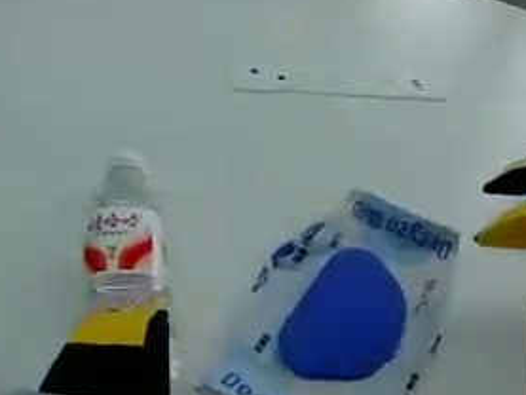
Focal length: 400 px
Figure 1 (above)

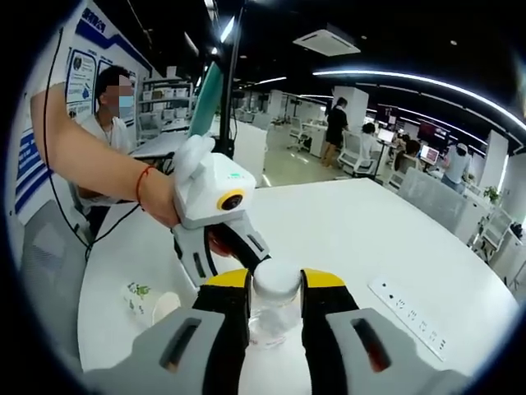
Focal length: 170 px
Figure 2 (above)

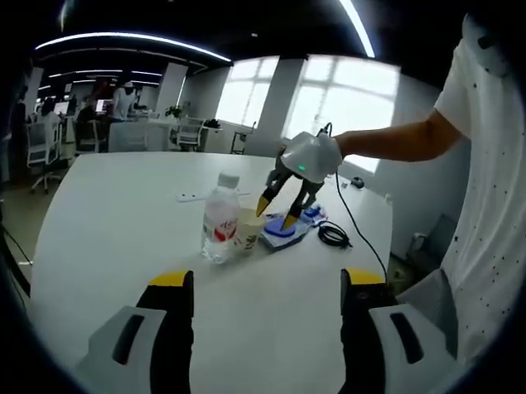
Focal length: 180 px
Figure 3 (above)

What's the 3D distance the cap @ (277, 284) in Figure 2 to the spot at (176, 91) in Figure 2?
481.7 centimeters
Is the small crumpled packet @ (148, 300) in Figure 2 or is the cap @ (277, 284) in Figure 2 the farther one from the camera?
the small crumpled packet
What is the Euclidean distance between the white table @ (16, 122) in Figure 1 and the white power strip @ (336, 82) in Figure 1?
37.6 centimeters
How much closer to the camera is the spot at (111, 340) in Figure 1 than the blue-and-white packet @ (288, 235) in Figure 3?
36.8 centimeters
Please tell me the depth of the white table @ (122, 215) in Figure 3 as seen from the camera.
32.6 centimeters
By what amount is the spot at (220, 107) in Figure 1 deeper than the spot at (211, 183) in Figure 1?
6.8 centimeters
